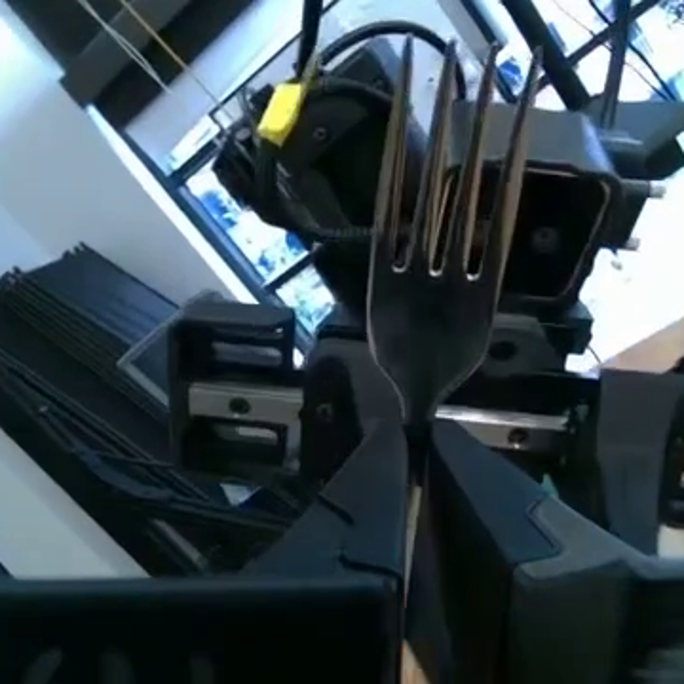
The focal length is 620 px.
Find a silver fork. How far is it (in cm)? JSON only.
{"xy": [432, 295], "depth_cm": 10.4}
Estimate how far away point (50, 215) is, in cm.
336.6
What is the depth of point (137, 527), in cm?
63.2
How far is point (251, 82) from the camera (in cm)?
310.8
